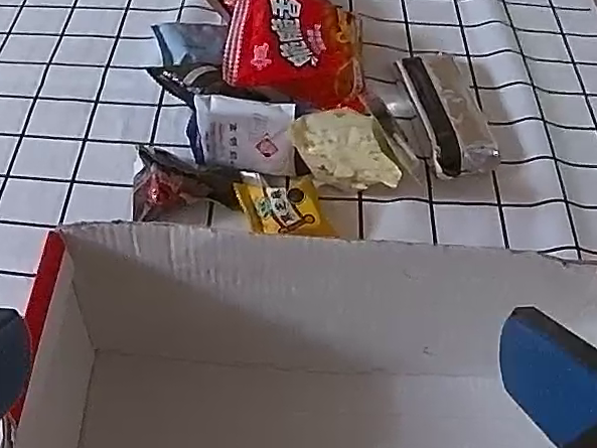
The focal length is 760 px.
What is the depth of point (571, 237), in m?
0.449
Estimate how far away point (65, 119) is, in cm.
52.4
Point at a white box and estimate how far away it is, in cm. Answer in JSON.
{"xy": [215, 381], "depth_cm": 38.1}
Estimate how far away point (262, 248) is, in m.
0.330
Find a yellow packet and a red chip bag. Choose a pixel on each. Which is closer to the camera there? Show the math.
Yellow packet: at (272, 208), depth ≈ 44.5 cm
Red chip bag: at (288, 44), depth ≈ 52.0 cm
Comparison: 44.5 < 52.0
Closer: yellow packet
